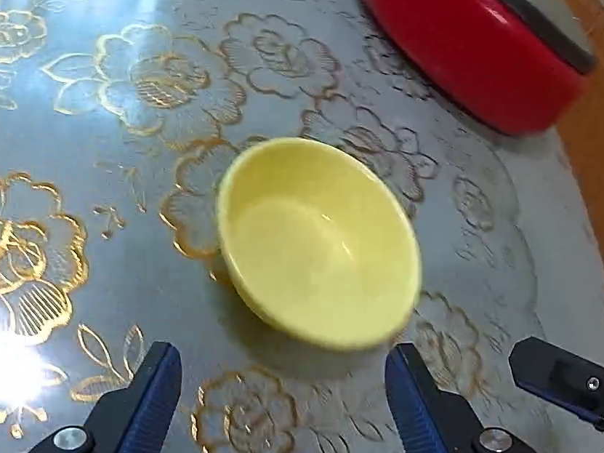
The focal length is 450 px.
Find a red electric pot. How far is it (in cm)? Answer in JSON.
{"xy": [494, 35], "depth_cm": 36.6}
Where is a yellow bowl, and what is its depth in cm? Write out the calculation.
Pixel: (320, 252)
Edge pixels: (279, 139), (357, 349)
Apparent span = sqrt((357 - 279)**2 + (349 - 139)**2) = 224 px
Real span ~ 11.9 cm
Depth = focal length * real span / apparent span = 450 * 11.9 / 224 = 23.9 cm
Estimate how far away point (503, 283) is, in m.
0.36
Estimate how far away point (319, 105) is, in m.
0.35
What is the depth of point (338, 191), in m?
0.26
